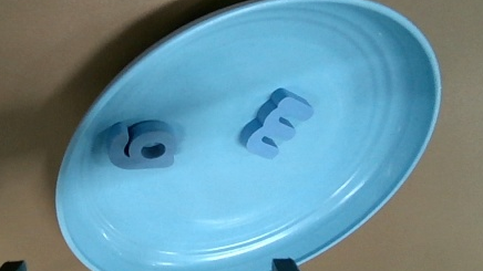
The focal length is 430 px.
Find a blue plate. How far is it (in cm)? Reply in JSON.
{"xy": [321, 210], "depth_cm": 26.5}
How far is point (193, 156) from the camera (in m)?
0.221
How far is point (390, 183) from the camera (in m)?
0.249
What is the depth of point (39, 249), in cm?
23.9
